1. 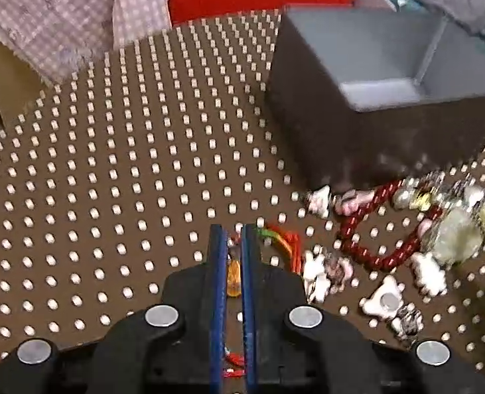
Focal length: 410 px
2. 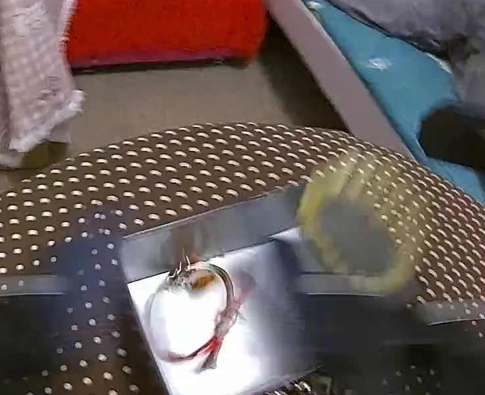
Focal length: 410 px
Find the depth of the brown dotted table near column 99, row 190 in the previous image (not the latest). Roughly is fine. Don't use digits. Two hundred eleven millimetres.
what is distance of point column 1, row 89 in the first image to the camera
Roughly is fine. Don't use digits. Nine hundred eighty-two millimetres.
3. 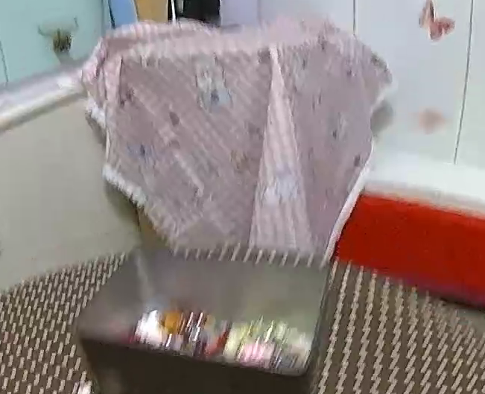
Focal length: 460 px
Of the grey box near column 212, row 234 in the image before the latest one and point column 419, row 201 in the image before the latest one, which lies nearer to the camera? The grey box near column 212, row 234 in the image before the latest one.
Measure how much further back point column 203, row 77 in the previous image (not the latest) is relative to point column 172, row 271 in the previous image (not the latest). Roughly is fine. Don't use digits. One thousand one hundred ninety-nine millimetres.
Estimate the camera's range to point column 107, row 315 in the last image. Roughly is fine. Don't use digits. Two hundred eighty-nine millimetres.
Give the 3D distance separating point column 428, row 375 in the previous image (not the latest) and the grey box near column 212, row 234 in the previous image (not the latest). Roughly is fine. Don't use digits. One hundred eighty-four millimetres.
